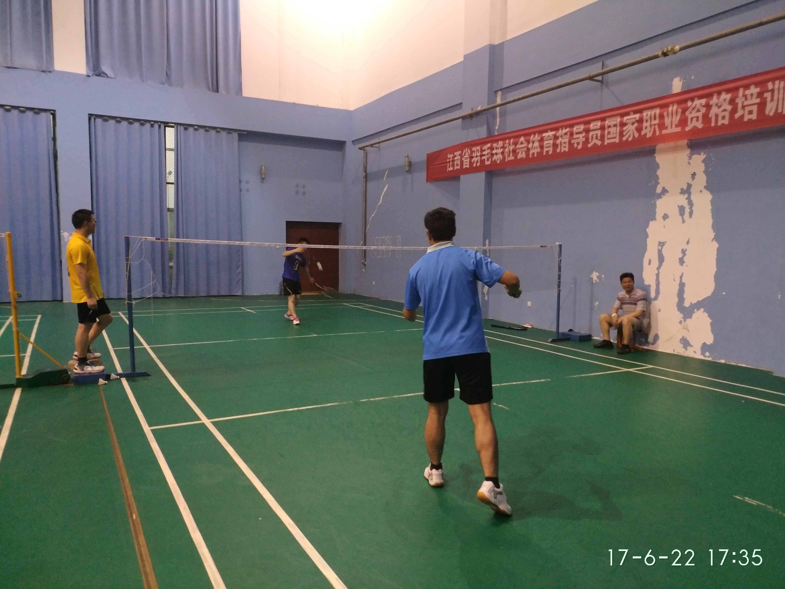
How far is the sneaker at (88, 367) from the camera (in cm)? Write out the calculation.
Edge pixels: (71, 369), (104, 367)
Actual size across the line of sight ≈ 35.1 cm
Size in pixels = sqrt((104 - 71)^2 + (369 - 367)^2) = 33 px
Focal length ≈ 610 px
Distance from the camera = focal length * actual size / size in pixels = 610 * 35.1 / 33 = 648.8 cm
